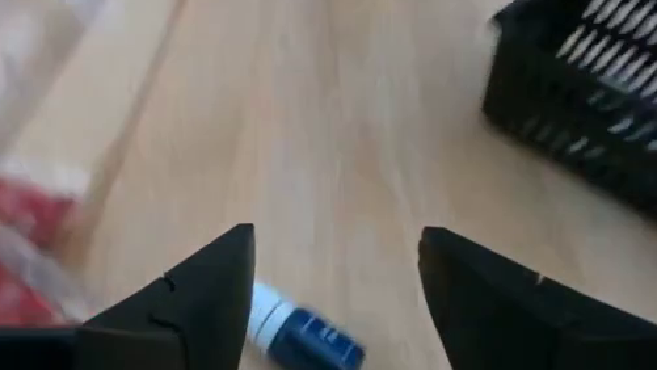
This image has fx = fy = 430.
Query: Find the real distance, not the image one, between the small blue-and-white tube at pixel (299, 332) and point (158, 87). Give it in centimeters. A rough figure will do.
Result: It comes to 14 centimeters.
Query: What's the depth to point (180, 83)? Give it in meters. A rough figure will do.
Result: Close to 0.21 meters.
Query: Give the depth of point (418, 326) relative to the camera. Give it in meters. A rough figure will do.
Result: I'd say 0.15 meters.
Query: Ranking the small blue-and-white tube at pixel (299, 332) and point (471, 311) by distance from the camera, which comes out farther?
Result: The small blue-and-white tube at pixel (299, 332), by depth.
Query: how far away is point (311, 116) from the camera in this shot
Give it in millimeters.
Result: 204 millimeters or so.
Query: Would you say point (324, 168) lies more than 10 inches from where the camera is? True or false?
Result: false
